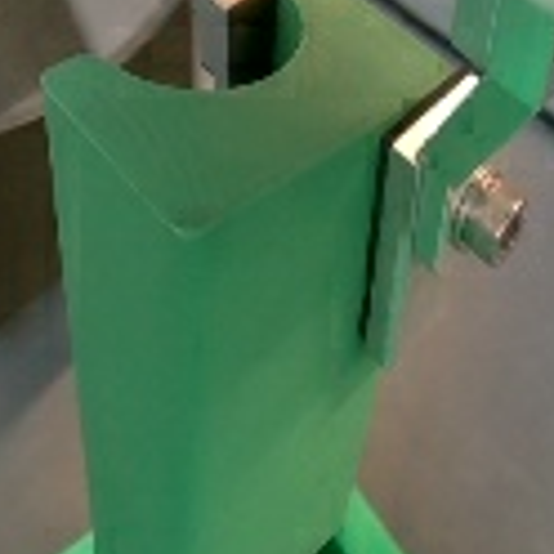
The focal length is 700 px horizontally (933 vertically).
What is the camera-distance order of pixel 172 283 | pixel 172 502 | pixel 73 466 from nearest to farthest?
pixel 172 283, pixel 172 502, pixel 73 466

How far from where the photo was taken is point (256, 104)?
11.3 centimetres

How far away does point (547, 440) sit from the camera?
26.7 cm

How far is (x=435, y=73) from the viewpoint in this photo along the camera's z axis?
0.401ft

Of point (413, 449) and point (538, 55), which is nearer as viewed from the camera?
point (538, 55)

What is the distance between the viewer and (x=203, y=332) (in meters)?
0.103

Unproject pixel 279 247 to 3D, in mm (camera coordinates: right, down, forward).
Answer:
(0, -3, 108)

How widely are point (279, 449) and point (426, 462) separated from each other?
137 mm

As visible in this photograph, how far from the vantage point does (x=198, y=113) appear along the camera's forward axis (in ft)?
0.360

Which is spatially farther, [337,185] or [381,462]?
[381,462]

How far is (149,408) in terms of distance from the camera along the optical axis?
11.7 centimetres

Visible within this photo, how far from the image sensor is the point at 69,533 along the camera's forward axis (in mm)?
232

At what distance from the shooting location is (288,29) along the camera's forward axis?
137mm

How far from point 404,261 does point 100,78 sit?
55 mm

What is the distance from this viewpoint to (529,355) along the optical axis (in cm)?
29.1

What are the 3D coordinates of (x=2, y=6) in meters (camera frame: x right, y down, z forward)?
(-0.128, -0.094, 0.340)

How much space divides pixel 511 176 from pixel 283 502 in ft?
0.805

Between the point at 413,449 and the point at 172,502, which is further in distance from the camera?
the point at 413,449

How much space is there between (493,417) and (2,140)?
0.648 ft

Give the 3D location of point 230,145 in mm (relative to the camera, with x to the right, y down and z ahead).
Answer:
(-7, -14, 106)

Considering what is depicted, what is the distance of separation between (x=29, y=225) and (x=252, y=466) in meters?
0.174

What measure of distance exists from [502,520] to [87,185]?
0.633 feet

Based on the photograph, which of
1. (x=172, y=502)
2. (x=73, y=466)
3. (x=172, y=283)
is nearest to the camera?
(x=172, y=283)
